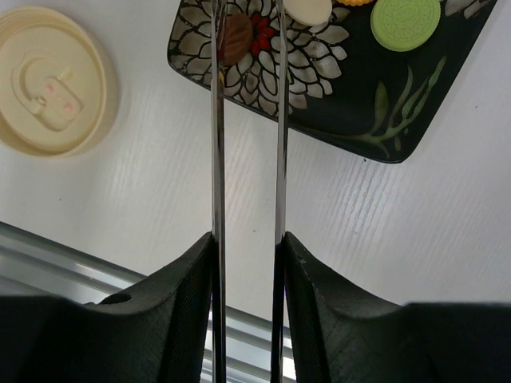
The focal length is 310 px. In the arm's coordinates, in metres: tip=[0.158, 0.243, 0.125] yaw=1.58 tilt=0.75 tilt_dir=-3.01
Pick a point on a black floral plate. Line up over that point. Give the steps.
Black floral plate: pixel (351, 120)
Where the gripper would land: (264, 200)
Gap right in the image ≈ 0.065 m
Gap up in the image ≈ 0.064 m
Image right, in the arm's axes = (cos(yaw), sin(yaw)) = (cos(1.58), sin(1.58)) = (-0.009, 1.000)
Image up, in the arm's axes = (-sin(yaw), cos(yaw)) = (-1.000, -0.009)
Move = gap right · image right + gap up · image up = 0.065 · (-0.009, 1.000) + 0.064 · (-1.000, -0.009) = (-0.065, 0.064) m
Goal = tip + move = (0.158, 0.243) + (-0.065, 0.064) = (0.093, 0.307) m
Distance to move = √((-0.065)² + 0.064²) = 0.091 m
Lined up already (within 0.02 m)? 0.091 ≥ 0.02, so no
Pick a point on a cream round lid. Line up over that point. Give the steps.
Cream round lid: pixel (49, 80)
Where the gripper would land: (264, 200)
Gap right in the image ≈ -0.179 m
Gap up in the image ≈ 0.098 m
Image right, in the arm's axes = (cos(yaw), sin(yaw)) = (cos(1.58), sin(1.58)) = (-0.009, 1.000)
Image up, in the arm's axes = (-sin(yaw), cos(yaw)) = (-1.000, -0.009)
Move = gap right · image right + gap up · image up = -0.179 · (-0.009, 1.000) + 0.098 · (-1.000, -0.009) = (-0.096, -0.180) m
Goal = tip + move = (0.158, 0.243) + (-0.096, -0.180) = (0.062, 0.063) m
Distance to move = √((-0.096)² + (-0.180)²) = 0.204 m
Lined up already (within 0.02 m)? 0.204 ≥ 0.02, so no
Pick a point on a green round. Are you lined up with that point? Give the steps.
Green round: pixel (406, 20)
Where the gripper would land: (264, 200)
Gap right in the image ≈ 0.097 m
Gap up in the image ≈ 0.131 m
Image right, in the arm's axes = (cos(yaw), sin(yaw)) = (cos(1.58), sin(1.58)) = (-0.009, 1.000)
Image up, in the arm's axes = (-sin(yaw), cos(yaw)) = (-1.000, -0.009)
Move = gap right · image right + gap up · image up = 0.097 · (-0.009, 1.000) + 0.131 · (-1.000, -0.009) = (-0.132, 0.096) m
Goal = tip + move = (0.158, 0.243) + (-0.132, 0.096) = (0.026, 0.339) m
Distance to move = √((-0.132)² + 0.096²) = 0.163 m
Lined up (within 0.02 m)? 0.163 ≥ 0.02, so no
